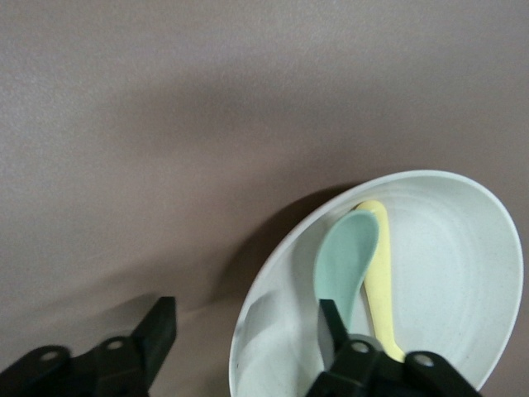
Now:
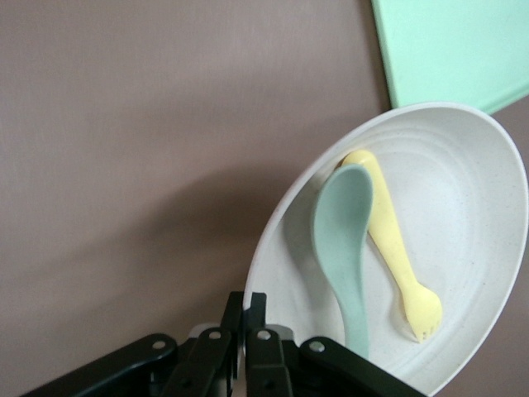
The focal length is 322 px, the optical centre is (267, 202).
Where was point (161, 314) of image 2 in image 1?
[211, 188]
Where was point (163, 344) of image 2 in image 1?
on the gripper
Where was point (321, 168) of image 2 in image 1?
moved
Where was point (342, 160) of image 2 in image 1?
moved
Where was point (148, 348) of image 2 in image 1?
on the gripper
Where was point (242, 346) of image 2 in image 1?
on the gripper
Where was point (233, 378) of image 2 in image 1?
on the gripper
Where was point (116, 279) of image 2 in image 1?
[148, 117]
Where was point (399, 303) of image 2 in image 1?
out of view
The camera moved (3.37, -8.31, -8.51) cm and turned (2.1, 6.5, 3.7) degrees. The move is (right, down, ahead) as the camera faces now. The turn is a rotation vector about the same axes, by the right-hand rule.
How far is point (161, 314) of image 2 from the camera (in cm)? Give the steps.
Same point in image 1: (211, 188)
Lens distortion: small
With the camera's turn undone = (211, 188) rotated by (-2.1, -6.5, -3.7) degrees = (172, 205)
Parallax in y = 205 - 314 = -109 px
Pixels from centre = 205 - 202 = 3 px
Depth = (focal length * move down - pixels from centre * move ahead) / parallax = (322 * (-8.31) - 3 * (-8.51)) / (-109) = (-2675.82 - (-25.53)) / (-109) = -2650.29 / (-109) = 24.3 cm
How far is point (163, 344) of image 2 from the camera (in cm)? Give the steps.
Same point in image 1: it moves with the camera, so can't triangulate
Depth by eye ~ 11.0 cm
